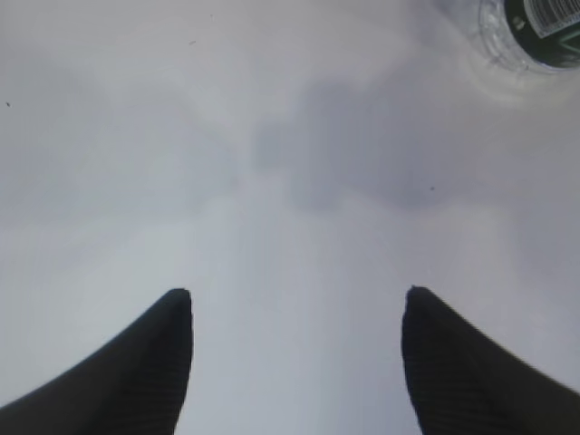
**How far is the surface at x=63, y=43 from me, looking through this camera? A rough figure will do. Answer in a sentence.**
The depth of the surface at x=63, y=43 is 217 mm.

**I'd like the distance from the camera to the surface at x=21, y=185. A rough figure will do. Answer in a sentence.**
The distance from the camera to the surface at x=21, y=185 is 222 mm.

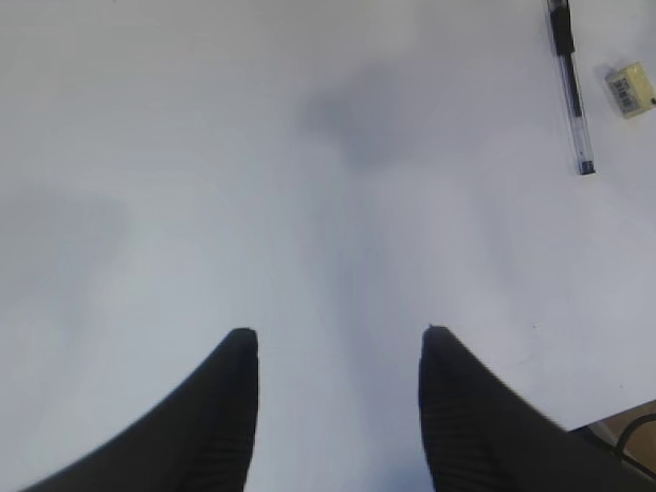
**How far is the surface at x=545, y=60 from me, looking through this camera? A rough figure will do. Answer in a sentence.**
The depth of the surface at x=545, y=60 is 348 mm.

**I'd like the distance from the camera to the surface at x=567, y=219. A rough figure will do. Answer in a sentence.**
The distance from the camera to the surface at x=567, y=219 is 347 mm.

